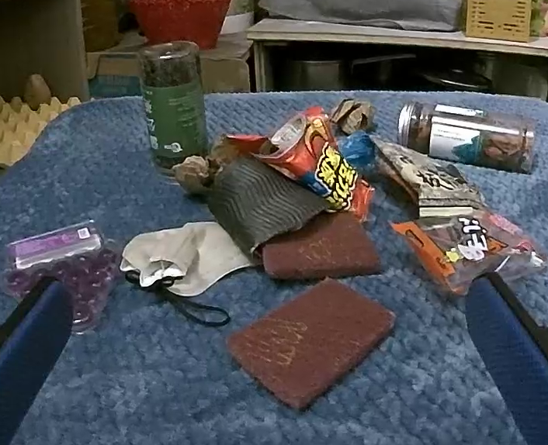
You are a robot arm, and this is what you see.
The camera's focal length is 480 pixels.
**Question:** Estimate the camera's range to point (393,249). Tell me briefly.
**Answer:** Point (393,249) appears at a camera distance of 0.350 meters.

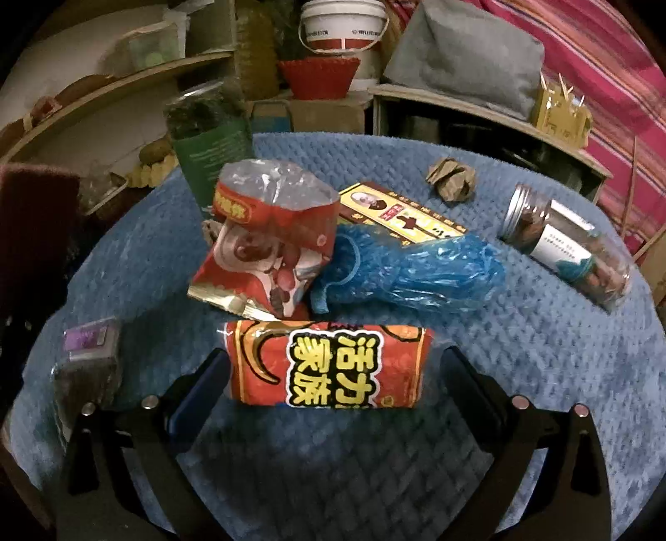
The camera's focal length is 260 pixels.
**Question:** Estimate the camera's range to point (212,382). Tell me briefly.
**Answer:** Point (212,382) appears at a camera distance of 0.086 meters.

